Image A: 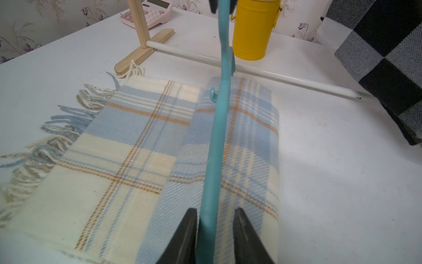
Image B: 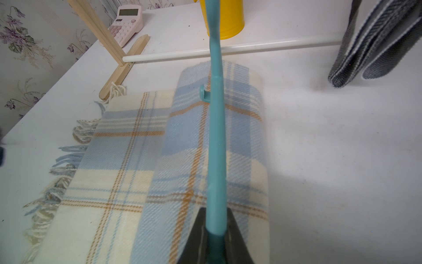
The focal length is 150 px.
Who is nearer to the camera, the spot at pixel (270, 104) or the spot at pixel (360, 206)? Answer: The spot at pixel (360, 206)
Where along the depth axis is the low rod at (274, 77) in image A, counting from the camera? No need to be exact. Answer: 33 centimetres
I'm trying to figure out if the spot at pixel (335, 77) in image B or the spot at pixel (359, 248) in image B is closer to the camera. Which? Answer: The spot at pixel (359, 248) in image B
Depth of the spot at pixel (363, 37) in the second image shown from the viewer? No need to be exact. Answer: 13 centimetres
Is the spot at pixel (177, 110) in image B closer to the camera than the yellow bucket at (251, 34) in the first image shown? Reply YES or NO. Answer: YES
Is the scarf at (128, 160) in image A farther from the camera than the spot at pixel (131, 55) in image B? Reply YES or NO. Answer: NO
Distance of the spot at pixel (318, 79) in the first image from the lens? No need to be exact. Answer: 35 centimetres
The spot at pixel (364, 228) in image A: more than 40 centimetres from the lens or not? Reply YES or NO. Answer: NO
